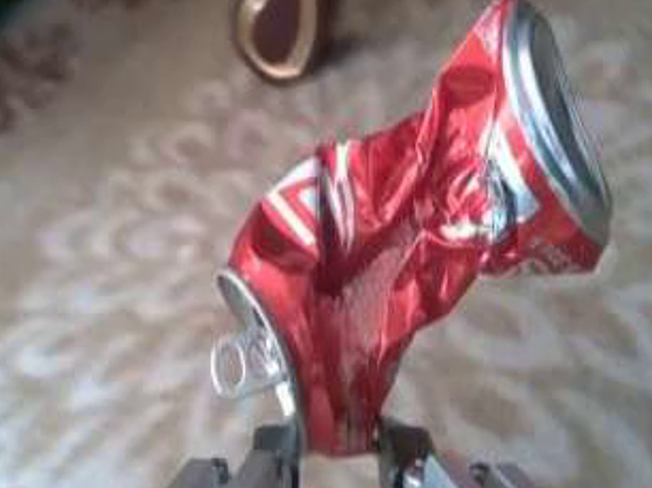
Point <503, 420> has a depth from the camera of 30.2 cm.
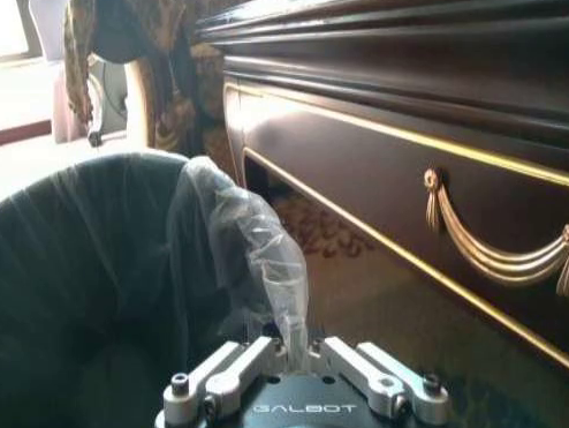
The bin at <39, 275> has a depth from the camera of 22.0 cm.
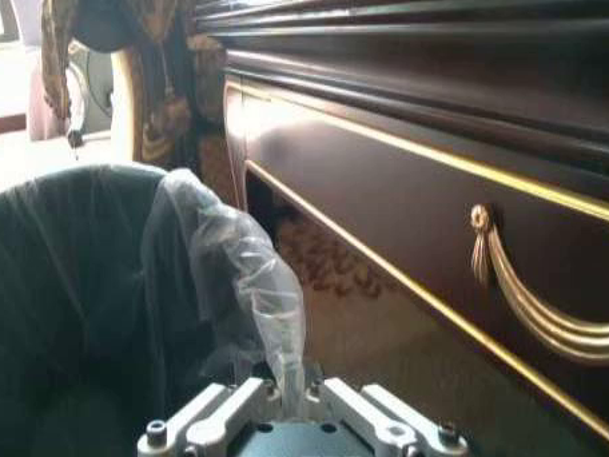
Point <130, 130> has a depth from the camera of 114.1 cm.
